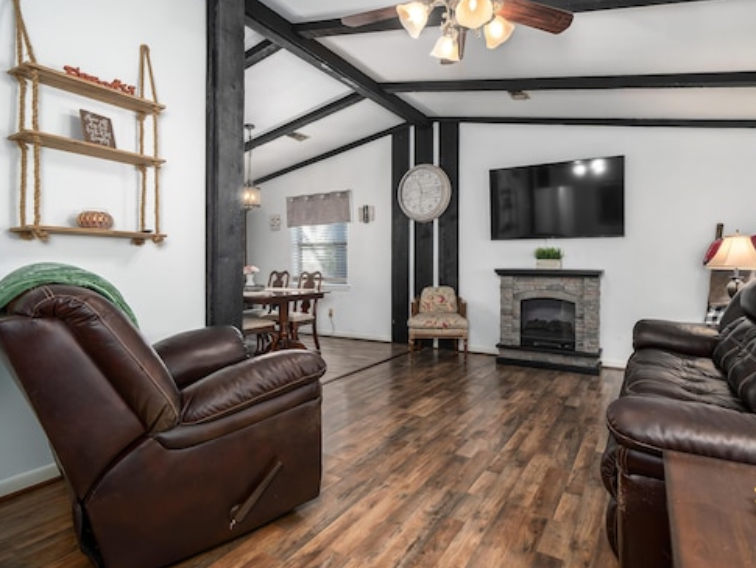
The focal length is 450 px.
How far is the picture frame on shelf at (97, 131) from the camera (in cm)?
221.1
